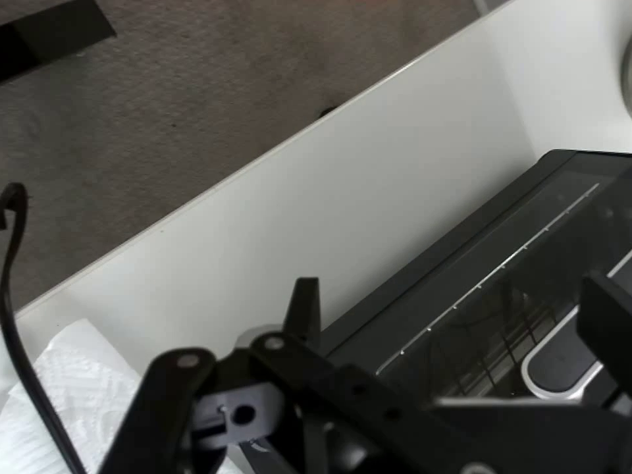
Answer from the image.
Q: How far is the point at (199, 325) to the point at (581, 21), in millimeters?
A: about 449 millimeters
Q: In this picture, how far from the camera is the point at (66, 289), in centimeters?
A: about 30.5 centimeters
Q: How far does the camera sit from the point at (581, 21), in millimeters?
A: about 452 millimeters
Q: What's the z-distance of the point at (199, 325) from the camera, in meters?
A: about 0.338 meters
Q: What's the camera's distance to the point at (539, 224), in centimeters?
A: about 35.6 centimeters
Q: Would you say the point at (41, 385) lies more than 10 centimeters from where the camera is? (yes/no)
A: yes
